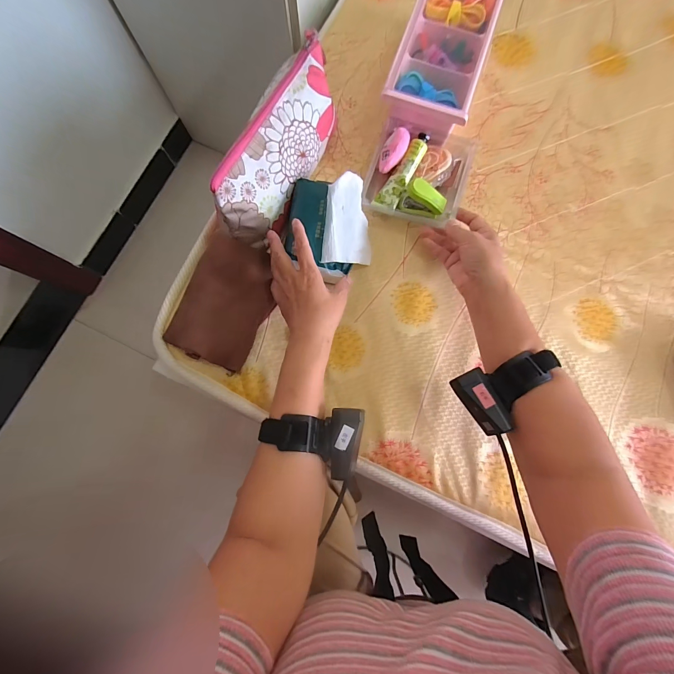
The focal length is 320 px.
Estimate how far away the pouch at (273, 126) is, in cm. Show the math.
Opposite edges: (323, 51), (222, 220)
Real size ≈ 25.6 cm
Apparent size = √((323 - 222)² + (220 - 51)²) = 197 px
Distance = focal length × real size / apparent size = 320 × 25.6 / 197 = 41.6 cm
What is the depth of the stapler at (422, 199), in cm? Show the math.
Opposite edges: (404, 191), (446, 206)
Real size ≈ 6.1 cm
Apparent size = √((446 - 404)² + (206 - 191)²) = 45 px
Distance = focal length × real size / apparent size = 320 × 6.1 / 45 = 43.4 cm
